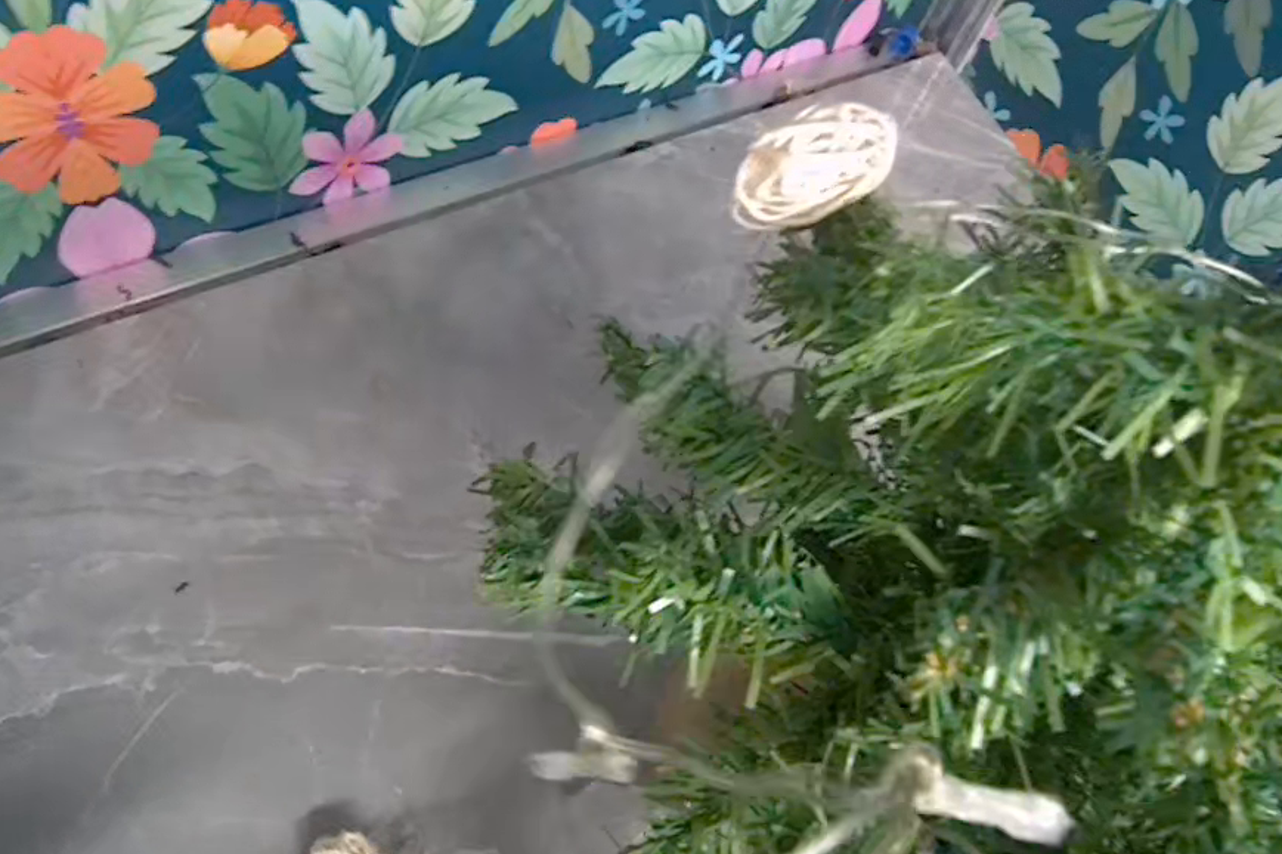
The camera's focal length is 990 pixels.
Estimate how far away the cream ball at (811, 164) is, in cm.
21.0
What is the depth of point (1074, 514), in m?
0.193
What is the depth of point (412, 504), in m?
0.469
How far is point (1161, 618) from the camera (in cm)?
18.9
